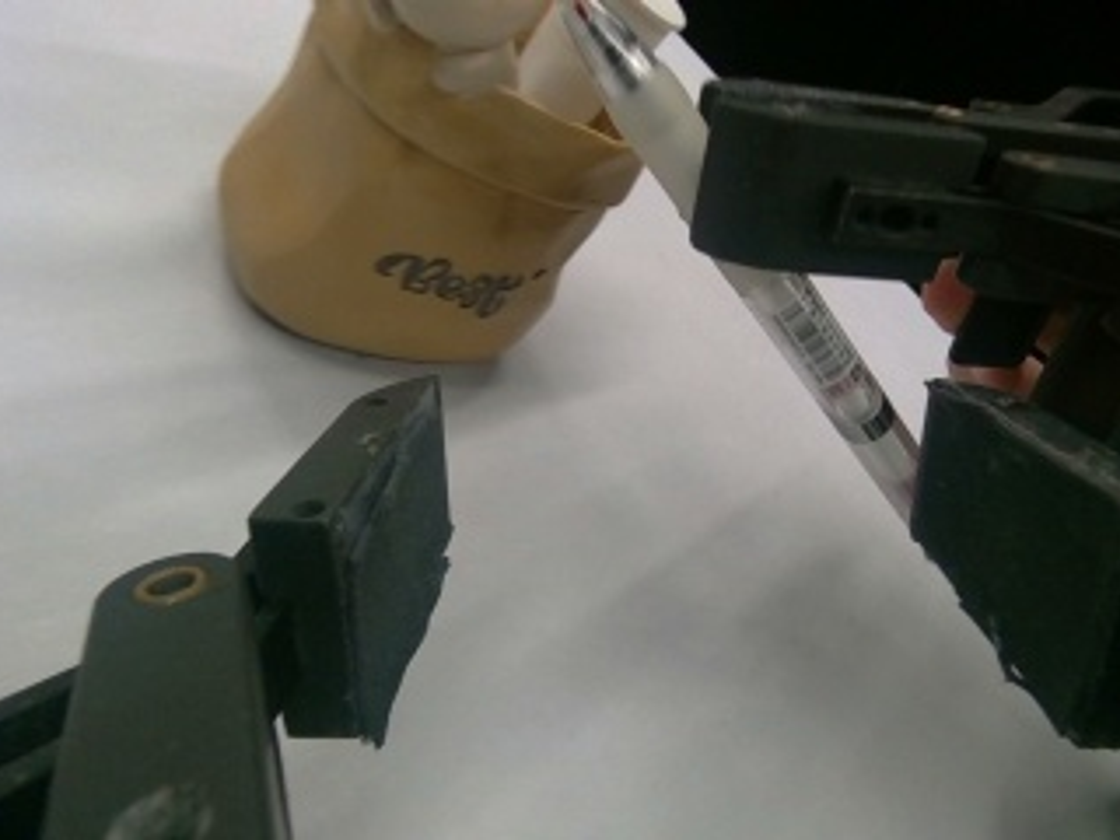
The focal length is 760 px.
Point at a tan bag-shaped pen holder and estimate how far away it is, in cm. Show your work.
Position in the image: (418, 201)
Opposite edges: (250, 126), (554, 286)
Size in pixels = sqrt((554 - 250)^2 + (286 - 126)^2) = 344 px
Actual size: about 7.5 cm
Distance from the camera = focal length * actual size / size in pixels = 760 * 7.5 / 344 = 16.6 cm
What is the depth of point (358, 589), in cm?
7.2
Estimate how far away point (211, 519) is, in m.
0.142
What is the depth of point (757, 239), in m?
0.114
